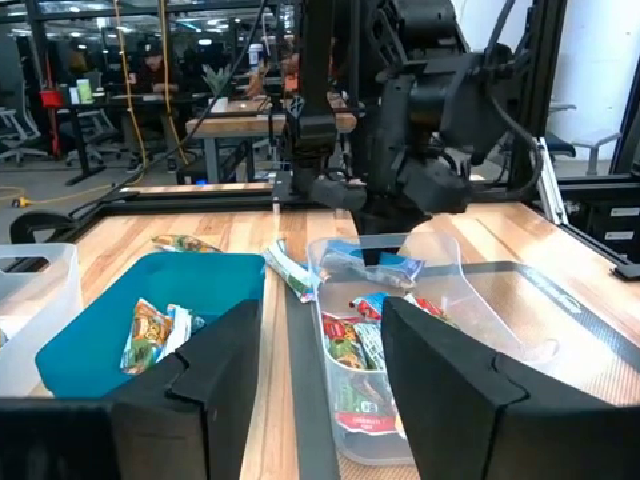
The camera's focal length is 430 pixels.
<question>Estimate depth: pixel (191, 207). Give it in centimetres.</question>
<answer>Roughly 78.3 centimetres from the viewpoint.</answer>
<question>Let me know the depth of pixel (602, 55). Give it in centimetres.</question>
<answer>Pixel (602, 55) sits about 312.0 centimetres away.</answer>
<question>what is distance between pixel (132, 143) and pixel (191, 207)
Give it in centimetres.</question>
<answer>Straight line: 328.2 centimetres.</answer>
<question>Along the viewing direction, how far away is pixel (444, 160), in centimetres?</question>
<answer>It's about 43.3 centimetres away.</answer>
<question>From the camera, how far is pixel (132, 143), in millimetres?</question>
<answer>Close to 3647 millimetres.</answer>
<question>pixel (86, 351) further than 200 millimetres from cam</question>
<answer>Yep.</answer>
